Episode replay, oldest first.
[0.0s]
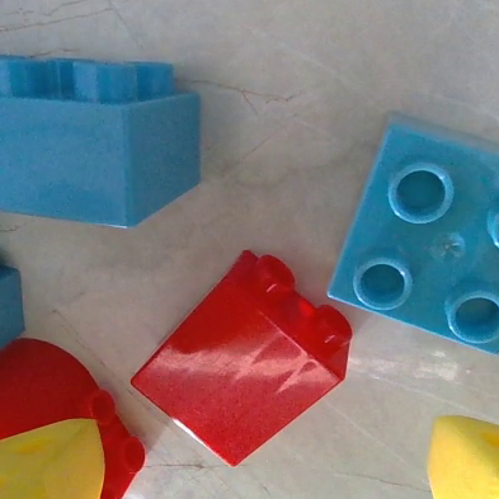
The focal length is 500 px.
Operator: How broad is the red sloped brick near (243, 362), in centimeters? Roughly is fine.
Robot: 4 cm.
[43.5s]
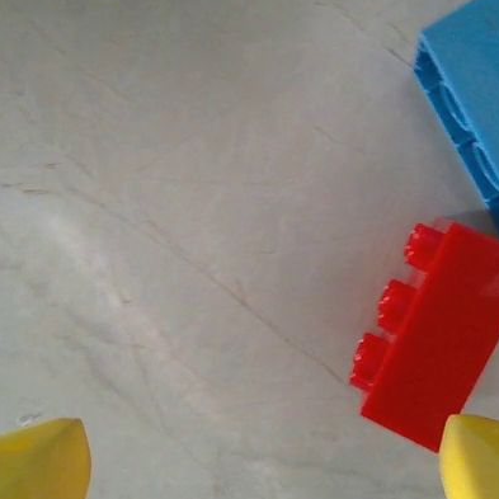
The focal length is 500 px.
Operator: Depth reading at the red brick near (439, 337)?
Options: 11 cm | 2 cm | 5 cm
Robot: 11 cm
